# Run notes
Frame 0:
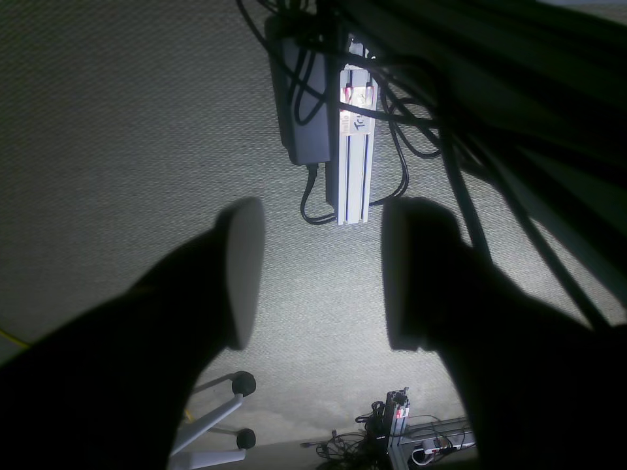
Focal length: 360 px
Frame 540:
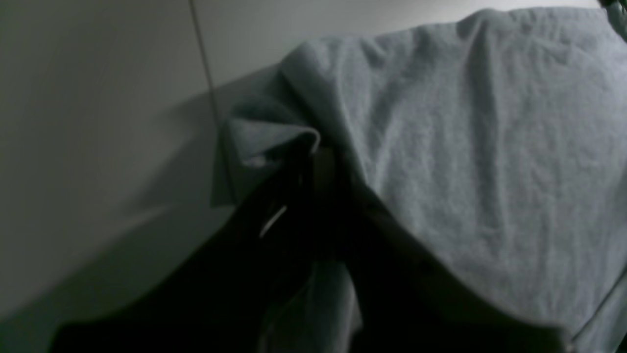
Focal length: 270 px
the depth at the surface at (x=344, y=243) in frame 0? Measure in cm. Looks like 77.5 centimeters.
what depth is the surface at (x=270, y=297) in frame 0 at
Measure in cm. Roughly 86.7 centimeters from the viewpoint.
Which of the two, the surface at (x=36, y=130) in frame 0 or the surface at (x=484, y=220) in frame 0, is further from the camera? I think the surface at (x=484, y=220) in frame 0.
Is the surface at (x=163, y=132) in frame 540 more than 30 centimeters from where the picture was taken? No.
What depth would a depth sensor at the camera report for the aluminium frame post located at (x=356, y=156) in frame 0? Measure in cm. It's roughly 58.7 centimeters from the lens.
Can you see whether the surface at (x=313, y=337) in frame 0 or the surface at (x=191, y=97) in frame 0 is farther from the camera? Farther: the surface at (x=313, y=337) in frame 0
